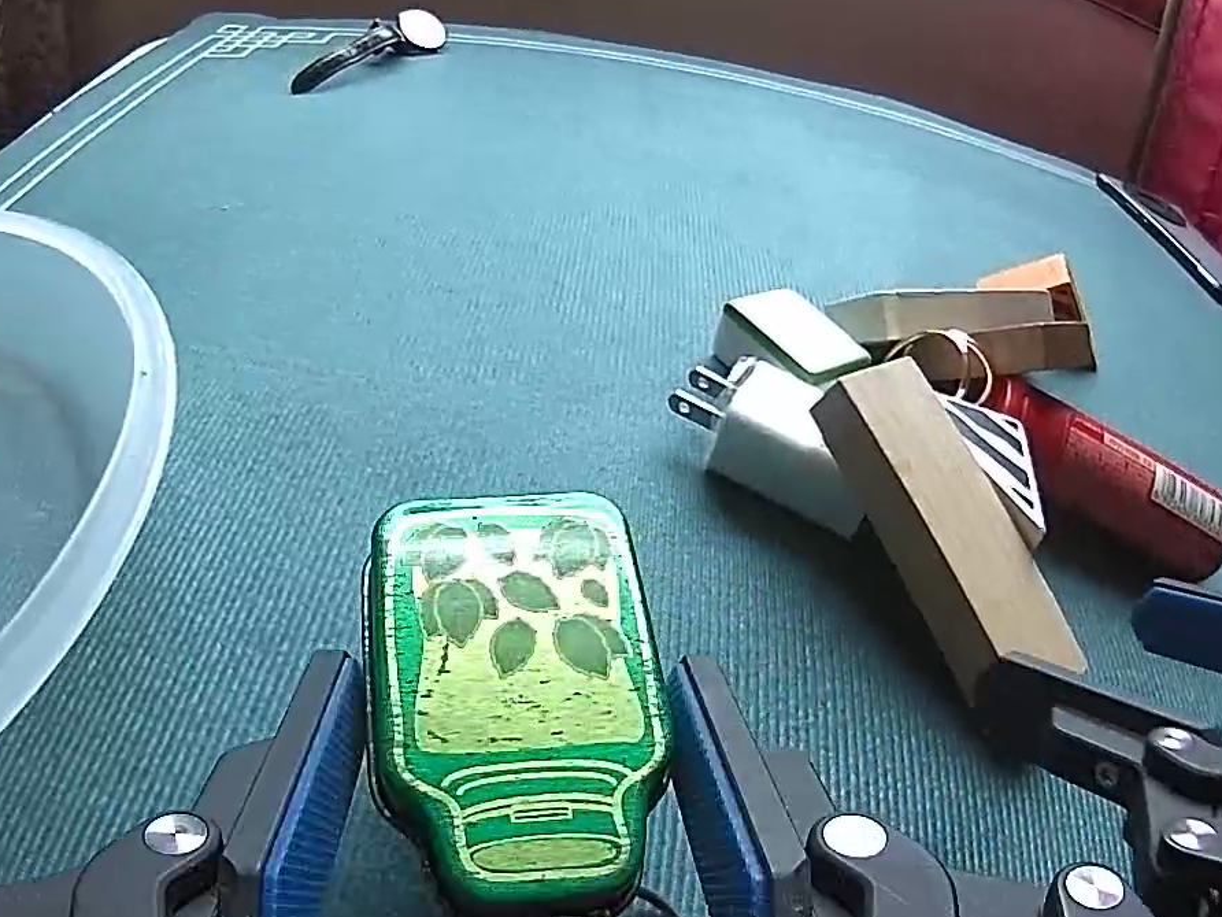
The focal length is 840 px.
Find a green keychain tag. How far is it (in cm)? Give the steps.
Position in the image: (518, 701)
Edge pixels: (371, 719), (665, 704)
Apparent size = √((665 - 371)² + (719 - 704)²) = 294 px
Real size ≈ 3.8 cm
Depth = focal length × real size / apparent size = 840 × 3.8 / 294 = 10.9 cm
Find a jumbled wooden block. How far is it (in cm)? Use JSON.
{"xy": [936, 516], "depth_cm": 16.1}
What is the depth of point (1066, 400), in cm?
26.3
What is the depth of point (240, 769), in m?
0.088
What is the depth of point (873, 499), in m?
0.170
